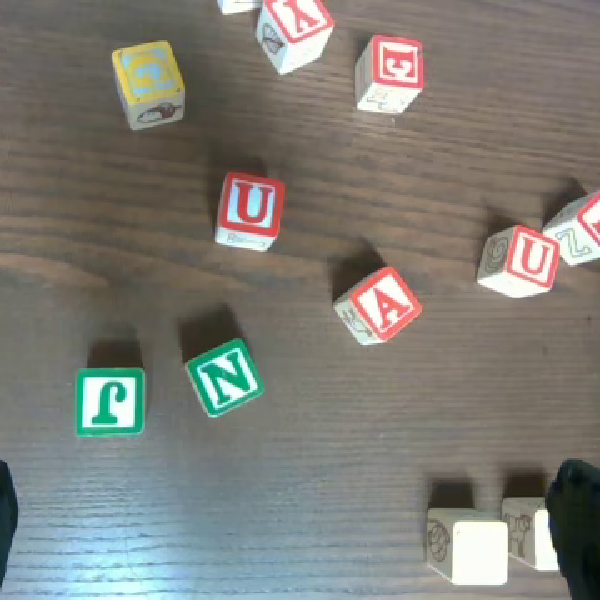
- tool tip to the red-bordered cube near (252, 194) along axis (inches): 7.9
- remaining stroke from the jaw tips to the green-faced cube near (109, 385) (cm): 13.6
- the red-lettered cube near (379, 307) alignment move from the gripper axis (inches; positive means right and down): 2.1, 2.1
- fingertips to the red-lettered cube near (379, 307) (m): 0.194
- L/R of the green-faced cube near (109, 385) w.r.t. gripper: left
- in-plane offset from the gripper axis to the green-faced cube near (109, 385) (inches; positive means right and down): -3.0, 2.9
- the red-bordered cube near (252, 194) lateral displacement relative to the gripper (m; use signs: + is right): -0.012
